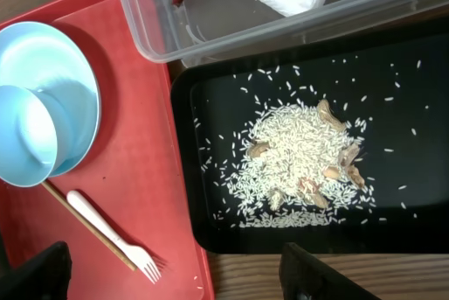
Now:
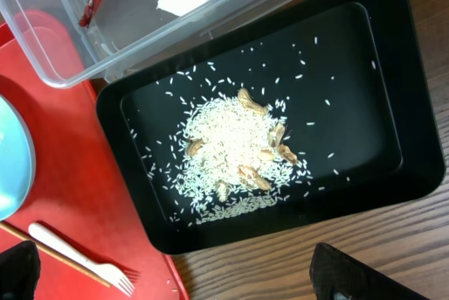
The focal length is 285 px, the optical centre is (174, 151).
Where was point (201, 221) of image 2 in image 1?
[245, 225]
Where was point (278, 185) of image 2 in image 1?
[336, 206]
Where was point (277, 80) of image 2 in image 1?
[363, 99]
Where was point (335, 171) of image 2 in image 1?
[403, 205]
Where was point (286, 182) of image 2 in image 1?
[345, 204]
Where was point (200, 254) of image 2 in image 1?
[235, 258]
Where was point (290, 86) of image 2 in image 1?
[376, 107]
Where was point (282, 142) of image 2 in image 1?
[353, 163]
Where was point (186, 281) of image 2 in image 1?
[215, 280]
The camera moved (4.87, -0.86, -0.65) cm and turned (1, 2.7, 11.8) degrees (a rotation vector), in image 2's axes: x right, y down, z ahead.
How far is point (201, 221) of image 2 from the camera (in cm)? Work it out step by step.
In image 1: (245, 225)
Lens distortion: small
With the camera's turn undone = (245, 225) rotated by (-1, -2.7, -11.8) degrees = (245, 215)
Parallax in x = 245 − 201 = 44 px
Pixels from centre = 245 − 174 = 71 px
Depth = (focal length × move right − pixels from centre × move ahead) ÷ parallax = (285 × 4.87 − 71 × (-0.65)) ÷ 44 = (1387.95 − (-46.15)) ÷ 44 = 1434.1 ÷ 44 = 32.6 cm
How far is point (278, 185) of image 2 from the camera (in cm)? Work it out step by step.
In image 1: (336, 206)
Lens distortion: small
With the camera's turn undone = (336, 206) rotated by (-1, -2.7, -11.8) degrees = (327, 177)
Parallax in x = 327 − 278 = 49 px
Pixels from centre = 327 − 174 = 153 px
Depth = (focal length × move right − pixels from centre × move ahead) ÷ parallax = (285 × 4.87 − 153 × (-0.65)) ÷ 49 = (1387.95 − (-99.45)) ÷ 49 = 1487.4 ÷ 49 = 30.4 cm
